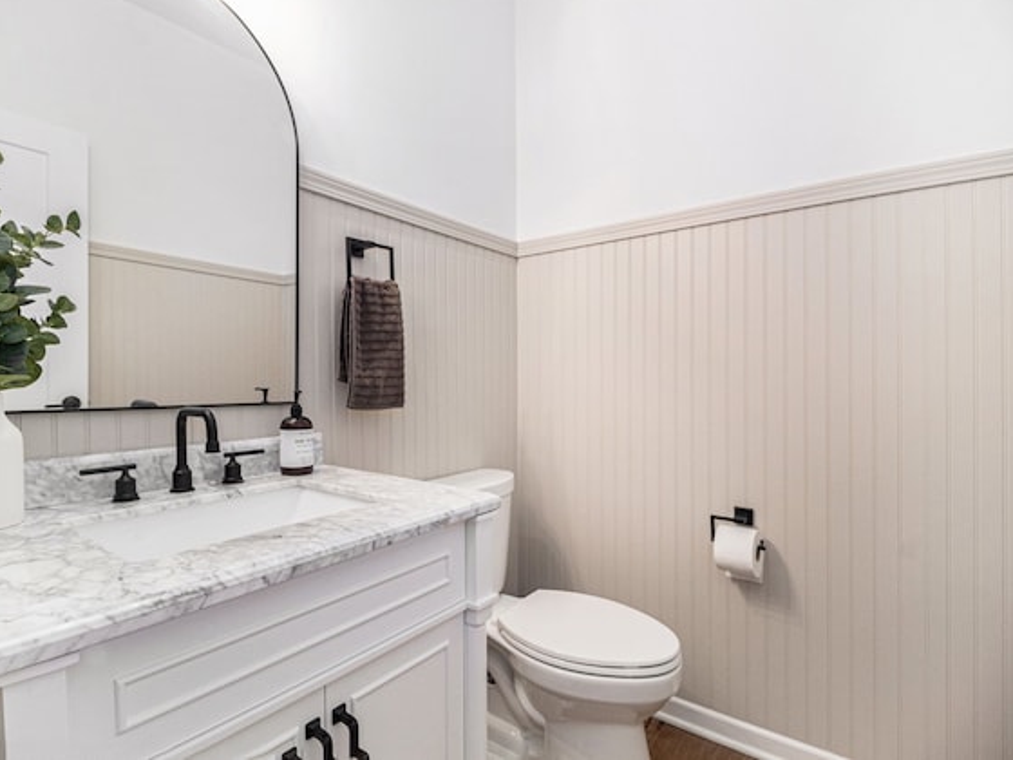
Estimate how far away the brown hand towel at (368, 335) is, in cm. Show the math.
Opposite edges: (372, 278), (372, 410)
Physical span ≈ 36.7 cm
Span in pixels = 410 − 278 = 132 px
Focal length ≈ 540 px
Distance = focal length × physical span / span in pixels = 540 × 36.7 / 132 = 150.1 cm
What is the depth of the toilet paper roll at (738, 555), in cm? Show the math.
Opposite edges: (738, 524), (738, 579)
Physical span ≈ 16.5 cm
Span in pixels = 579 − 524 = 55 px
Distance = focal length × physical span / span in pixels = 540 × 16.5 / 55 = 162.0 cm
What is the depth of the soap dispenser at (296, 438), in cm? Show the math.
Opposite edges: (296, 391), (296, 475)
Physical span ≈ 19.9 cm
Span in pixels = 475 − 391 = 84 px
Distance = focal length × physical span / span in pixels = 540 × 19.9 / 84 = 127.9 cm
